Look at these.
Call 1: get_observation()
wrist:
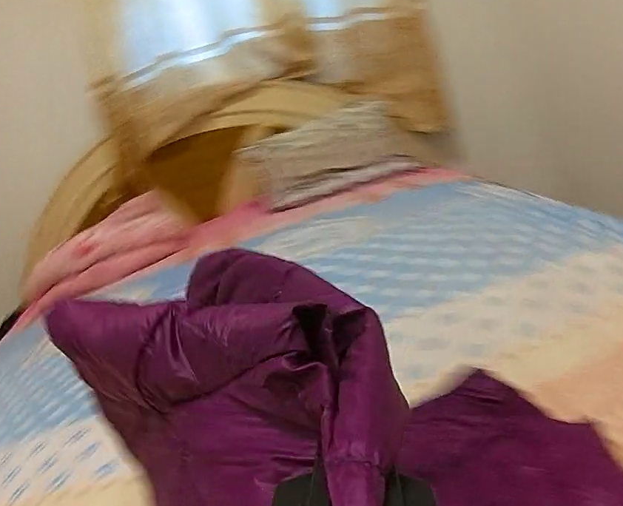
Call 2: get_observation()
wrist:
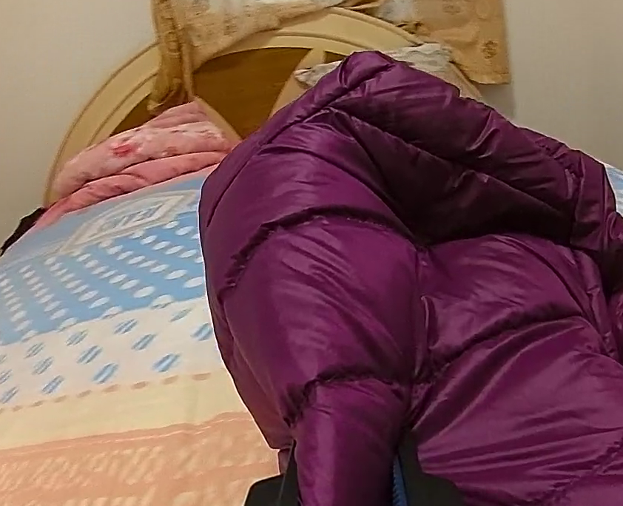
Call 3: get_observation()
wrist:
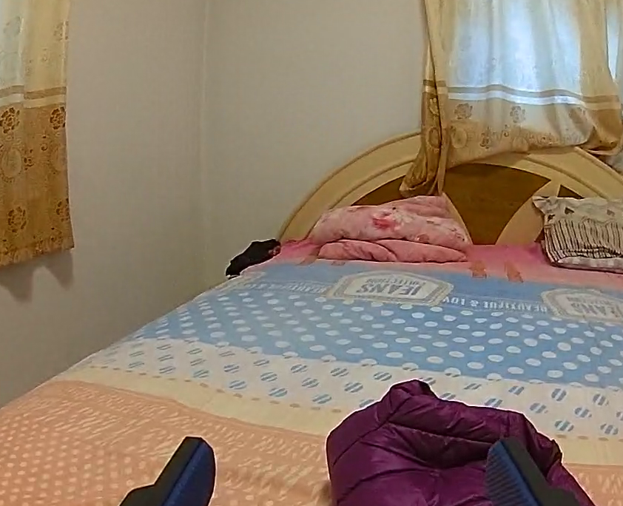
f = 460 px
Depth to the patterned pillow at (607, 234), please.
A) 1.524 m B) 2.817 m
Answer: A) 1.524 m
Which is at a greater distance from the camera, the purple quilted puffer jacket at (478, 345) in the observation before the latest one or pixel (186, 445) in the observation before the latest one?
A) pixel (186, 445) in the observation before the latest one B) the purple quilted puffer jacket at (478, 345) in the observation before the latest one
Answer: A) pixel (186, 445) in the observation before the latest one
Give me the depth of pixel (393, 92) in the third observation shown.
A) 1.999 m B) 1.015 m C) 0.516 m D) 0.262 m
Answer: A) 1.999 m
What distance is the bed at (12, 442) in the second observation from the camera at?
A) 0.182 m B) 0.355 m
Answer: B) 0.355 m
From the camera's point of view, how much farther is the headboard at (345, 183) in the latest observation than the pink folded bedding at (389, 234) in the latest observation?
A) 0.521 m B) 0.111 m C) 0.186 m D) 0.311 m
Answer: A) 0.521 m
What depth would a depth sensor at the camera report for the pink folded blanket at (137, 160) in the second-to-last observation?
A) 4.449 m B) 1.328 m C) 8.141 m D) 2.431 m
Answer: B) 1.328 m
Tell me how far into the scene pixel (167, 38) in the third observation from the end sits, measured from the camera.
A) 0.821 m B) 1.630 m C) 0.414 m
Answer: B) 1.630 m
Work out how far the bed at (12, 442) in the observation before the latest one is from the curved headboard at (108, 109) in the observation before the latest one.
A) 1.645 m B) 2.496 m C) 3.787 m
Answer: A) 1.645 m
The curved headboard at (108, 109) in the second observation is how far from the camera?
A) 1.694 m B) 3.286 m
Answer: A) 1.694 m
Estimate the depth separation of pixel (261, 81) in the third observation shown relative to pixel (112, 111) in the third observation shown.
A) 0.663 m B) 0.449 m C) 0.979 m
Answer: B) 0.449 m
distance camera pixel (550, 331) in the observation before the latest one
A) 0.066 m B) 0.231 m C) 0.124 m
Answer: C) 0.124 m
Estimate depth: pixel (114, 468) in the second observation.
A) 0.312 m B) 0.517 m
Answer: A) 0.312 m
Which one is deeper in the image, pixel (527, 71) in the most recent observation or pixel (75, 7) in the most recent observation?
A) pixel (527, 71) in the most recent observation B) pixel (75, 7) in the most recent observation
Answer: A) pixel (527, 71) in the most recent observation
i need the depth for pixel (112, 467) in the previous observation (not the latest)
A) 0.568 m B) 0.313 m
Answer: B) 0.313 m
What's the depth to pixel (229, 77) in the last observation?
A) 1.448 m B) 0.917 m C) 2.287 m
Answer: C) 2.287 m
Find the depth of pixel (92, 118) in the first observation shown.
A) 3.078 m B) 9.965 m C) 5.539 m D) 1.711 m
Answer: D) 1.711 m
